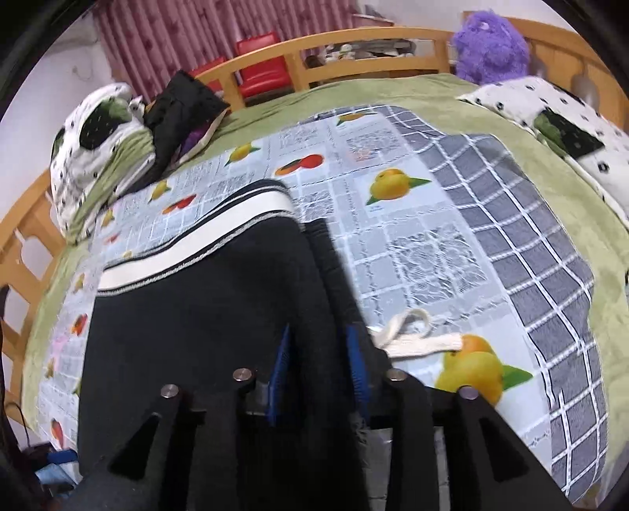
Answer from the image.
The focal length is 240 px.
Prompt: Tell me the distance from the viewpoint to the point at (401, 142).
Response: I'd say 32.0 cm.

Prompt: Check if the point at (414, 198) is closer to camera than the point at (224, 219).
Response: Nope.

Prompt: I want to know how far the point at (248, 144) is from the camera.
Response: Around 46.4 cm.

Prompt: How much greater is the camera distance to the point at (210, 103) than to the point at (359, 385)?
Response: Roughly 54.5 cm farther from the camera.

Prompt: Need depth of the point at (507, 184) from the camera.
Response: It's about 21.1 cm away.

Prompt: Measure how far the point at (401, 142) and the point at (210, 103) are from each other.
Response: Approximately 68.0 cm.

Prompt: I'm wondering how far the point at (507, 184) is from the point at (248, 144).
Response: roughly 48.4 cm

